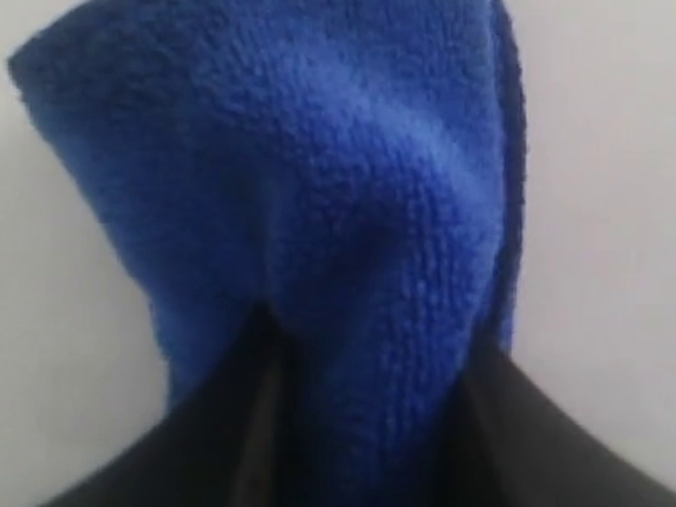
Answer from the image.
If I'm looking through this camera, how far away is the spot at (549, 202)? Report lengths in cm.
approximately 14.3 cm
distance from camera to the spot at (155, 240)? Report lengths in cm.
approximately 11.6 cm
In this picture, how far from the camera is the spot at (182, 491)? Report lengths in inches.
approximately 2.8 in
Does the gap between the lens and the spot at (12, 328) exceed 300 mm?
no
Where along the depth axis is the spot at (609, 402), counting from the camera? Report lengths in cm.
approximately 14.5 cm
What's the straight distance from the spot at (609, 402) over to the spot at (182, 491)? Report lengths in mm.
approximately 96 mm
